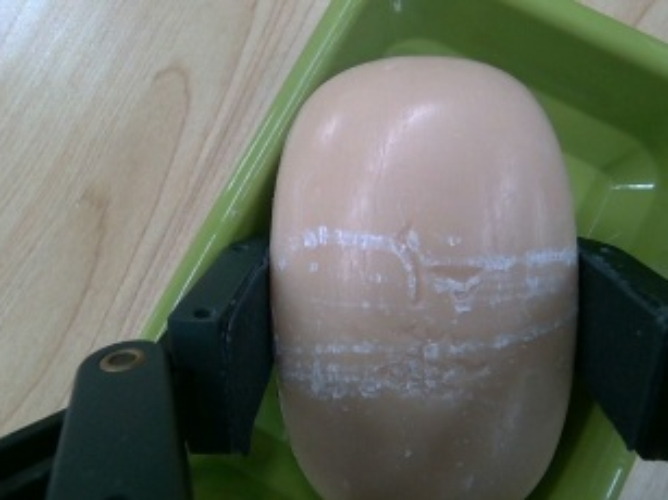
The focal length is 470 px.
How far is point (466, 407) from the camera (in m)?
0.075
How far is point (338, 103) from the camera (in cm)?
8.1
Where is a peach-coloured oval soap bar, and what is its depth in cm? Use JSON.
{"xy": [425, 255], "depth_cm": 7.2}
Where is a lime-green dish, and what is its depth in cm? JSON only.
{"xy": [653, 118], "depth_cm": 9.9}
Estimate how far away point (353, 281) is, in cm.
7.3
